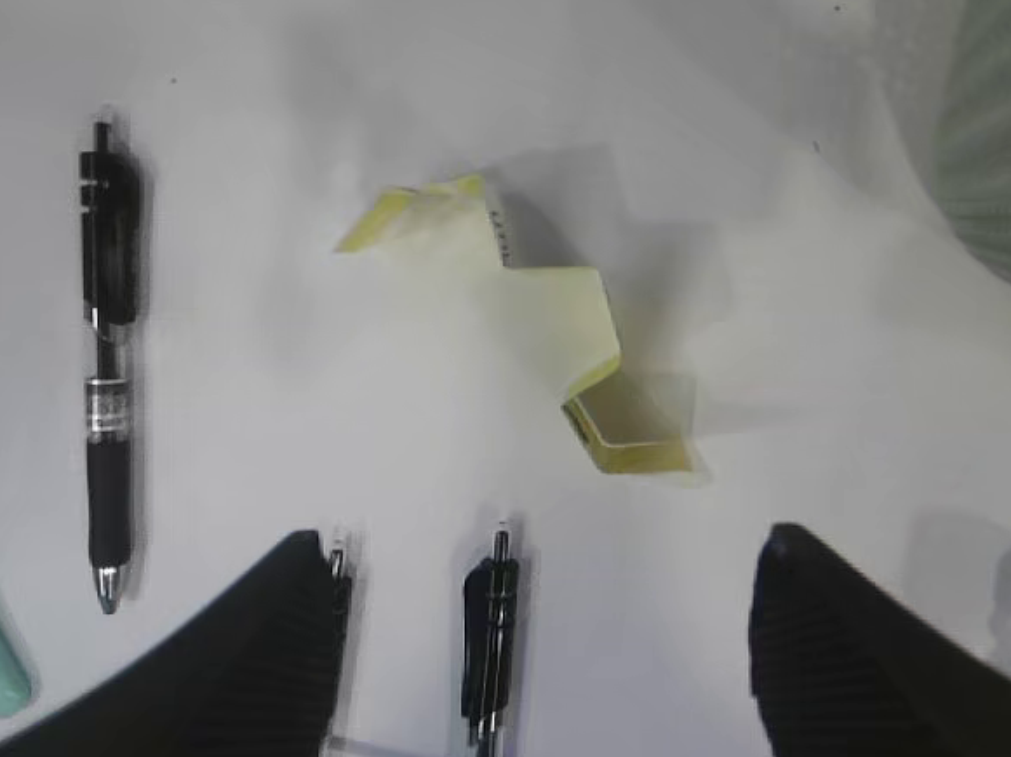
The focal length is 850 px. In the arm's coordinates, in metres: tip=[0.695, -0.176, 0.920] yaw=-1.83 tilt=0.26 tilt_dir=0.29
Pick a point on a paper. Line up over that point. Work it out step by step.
Paper: at (568, 322)
Spot straight below the gripper: (588, 372)
Offset right in the image ~ -0.006 m
Offset up in the image ~ 0.014 m
Image right, in the arm's axes = (cos(yaw), sin(yaw)) = (cos(-1.83), sin(-1.83)) = (-0.256, -0.967)
Image up, in the arm's axes = (-sin(yaw), cos(yaw)) = (0.967, -0.256)
Move = offset right * image right + offset up * image up = -0.006 * (-0.256, -0.967) + 0.014 * (0.967, -0.256) = (0.015, 0.002) m
Goal = tip + move = (0.695, -0.176) + (0.015, 0.002) = (0.710, -0.174) m
Distance to move = sqrt(0.015**2 + 0.002**2) = 0.015 m
Already lined up (within 0.02 m)? 0.015 < 0.02, so yes
